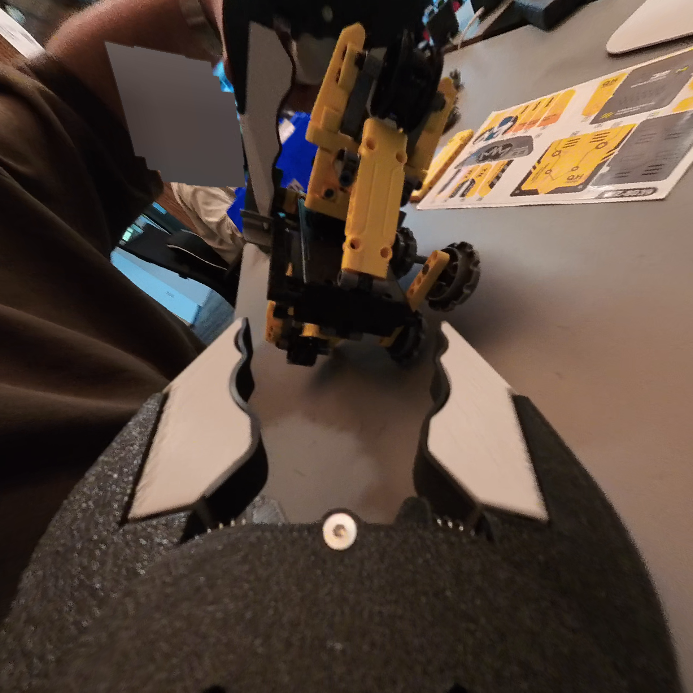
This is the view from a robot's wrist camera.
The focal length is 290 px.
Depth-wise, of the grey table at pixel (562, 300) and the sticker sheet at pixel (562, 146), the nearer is the grey table.
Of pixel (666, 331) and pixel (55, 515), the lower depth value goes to pixel (666, 331).
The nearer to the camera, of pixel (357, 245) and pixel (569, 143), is pixel (357, 245).
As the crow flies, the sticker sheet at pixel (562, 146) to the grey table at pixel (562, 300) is 14 centimetres.
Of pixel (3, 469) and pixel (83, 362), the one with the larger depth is pixel (83, 362).
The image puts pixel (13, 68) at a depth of 27 centimetres.
